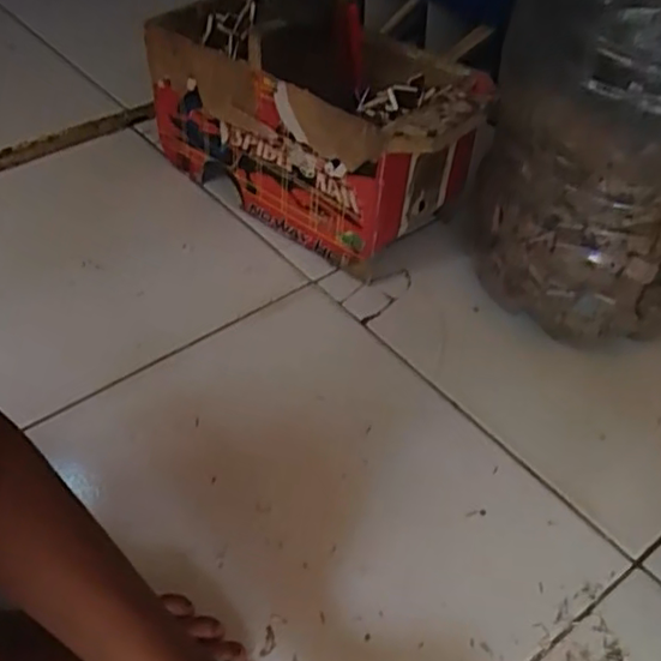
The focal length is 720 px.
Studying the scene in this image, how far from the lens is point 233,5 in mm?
836

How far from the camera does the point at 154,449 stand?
23.72 inches

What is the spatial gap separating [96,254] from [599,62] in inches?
20.54

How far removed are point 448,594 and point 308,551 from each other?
108 millimetres

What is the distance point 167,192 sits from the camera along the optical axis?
86.8 cm

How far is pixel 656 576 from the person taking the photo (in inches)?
21.32

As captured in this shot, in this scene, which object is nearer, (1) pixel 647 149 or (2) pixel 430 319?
(1) pixel 647 149

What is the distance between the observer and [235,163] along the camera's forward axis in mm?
807

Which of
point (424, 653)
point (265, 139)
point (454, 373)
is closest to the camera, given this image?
point (424, 653)

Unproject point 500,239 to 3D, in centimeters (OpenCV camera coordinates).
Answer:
(15.2, -8.1, 65.3)

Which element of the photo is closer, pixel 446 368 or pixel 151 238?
pixel 446 368

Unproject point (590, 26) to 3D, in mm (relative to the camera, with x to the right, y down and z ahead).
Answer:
(197, -229, 559)

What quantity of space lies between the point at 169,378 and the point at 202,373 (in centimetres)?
3.0

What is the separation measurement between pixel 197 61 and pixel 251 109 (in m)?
0.09

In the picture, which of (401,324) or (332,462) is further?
(401,324)

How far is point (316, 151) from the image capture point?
697 mm

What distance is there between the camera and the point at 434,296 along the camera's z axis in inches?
29.45

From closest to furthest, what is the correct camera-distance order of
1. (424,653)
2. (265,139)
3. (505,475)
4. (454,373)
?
(424,653), (505,475), (454,373), (265,139)

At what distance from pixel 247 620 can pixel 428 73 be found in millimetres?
560

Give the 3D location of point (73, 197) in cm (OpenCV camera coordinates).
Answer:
(-30.1, -15.6, 83.7)

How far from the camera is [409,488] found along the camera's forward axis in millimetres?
589

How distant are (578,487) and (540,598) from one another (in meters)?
0.11

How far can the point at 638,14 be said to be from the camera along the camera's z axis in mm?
504
